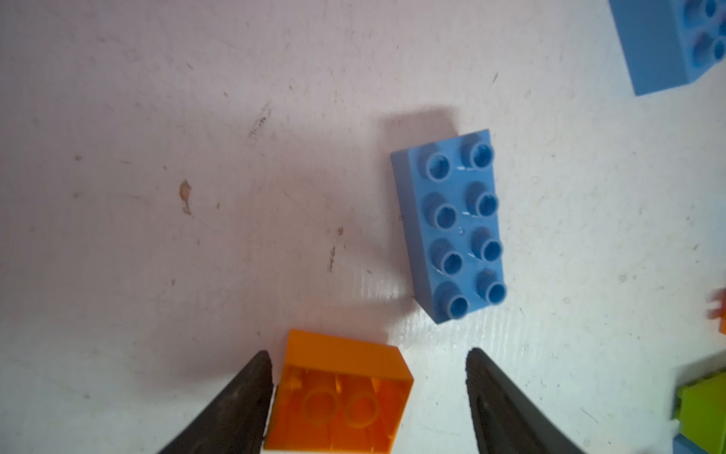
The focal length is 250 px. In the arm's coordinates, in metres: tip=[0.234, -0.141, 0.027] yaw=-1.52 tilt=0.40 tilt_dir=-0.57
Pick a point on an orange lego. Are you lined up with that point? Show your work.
Orange lego: pixel (346, 382)
Where the gripper would land: (364, 366)
Offset right in the image ≈ -0.007 m
Offset up in the image ≈ -0.004 m
Image right, in the arm's axes = (cos(yaw), sin(yaw)) = (cos(-1.52), sin(-1.52)) = (0.051, -0.999)
Image up, in the arm's axes = (-sin(yaw), cos(yaw)) = (0.999, 0.051)
Move = offset right · image right + offset up · image up = -0.007 · (0.051, -0.999) + (-0.004) · (0.999, 0.051) = (-0.004, 0.007) m
Goal = tip + move = (0.234, -0.141) + (-0.004, 0.007) = (0.230, -0.134) m
Length of the move = √((-0.004)² + 0.007²) = 0.008 m
Lined up (within 0.02 m)? 0.008 < 0.02, so yes
